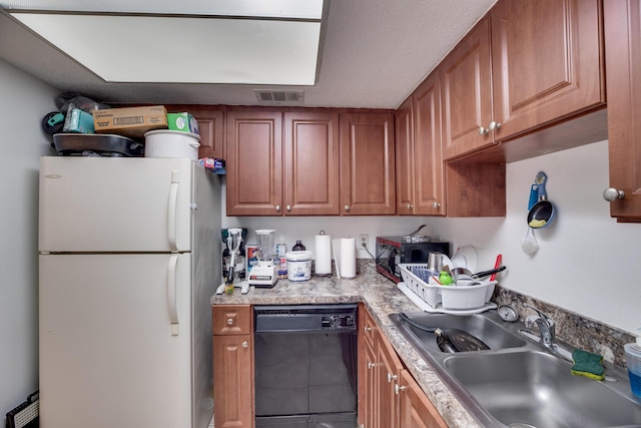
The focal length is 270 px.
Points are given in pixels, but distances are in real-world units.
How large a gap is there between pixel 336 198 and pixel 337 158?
0.30 m

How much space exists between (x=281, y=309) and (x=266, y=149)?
110 centimetres

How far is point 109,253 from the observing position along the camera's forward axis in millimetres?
1412

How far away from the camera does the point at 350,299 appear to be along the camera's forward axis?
160 centimetres

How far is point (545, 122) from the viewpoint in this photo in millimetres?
792

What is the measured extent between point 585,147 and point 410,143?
3.02ft

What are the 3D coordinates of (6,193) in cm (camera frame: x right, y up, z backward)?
(-166, 11, -140)

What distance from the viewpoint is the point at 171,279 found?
139 cm

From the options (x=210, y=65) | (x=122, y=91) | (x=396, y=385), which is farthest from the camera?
(x=122, y=91)

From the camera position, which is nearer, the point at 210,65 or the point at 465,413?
the point at 465,413

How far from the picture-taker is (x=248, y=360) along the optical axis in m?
1.56

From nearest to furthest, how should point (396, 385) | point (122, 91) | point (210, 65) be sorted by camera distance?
point (396, 385)
point (210, 65)
point (122, 91)

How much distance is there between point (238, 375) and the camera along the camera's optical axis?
61.2 inches

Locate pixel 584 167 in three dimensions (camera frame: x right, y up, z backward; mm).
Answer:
(999, 174, -1004)

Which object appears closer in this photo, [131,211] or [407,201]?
[131,211]

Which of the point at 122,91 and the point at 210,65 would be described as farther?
the point at 122,91

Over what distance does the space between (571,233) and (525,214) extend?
0.75 ft

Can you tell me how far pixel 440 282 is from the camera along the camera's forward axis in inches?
50.5

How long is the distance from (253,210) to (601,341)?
183 centimetres

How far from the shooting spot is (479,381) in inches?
37.2

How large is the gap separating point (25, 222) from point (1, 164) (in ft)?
1.05

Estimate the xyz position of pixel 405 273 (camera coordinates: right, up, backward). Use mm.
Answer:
(517, -361, -1618)

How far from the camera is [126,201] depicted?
1412 millimetres
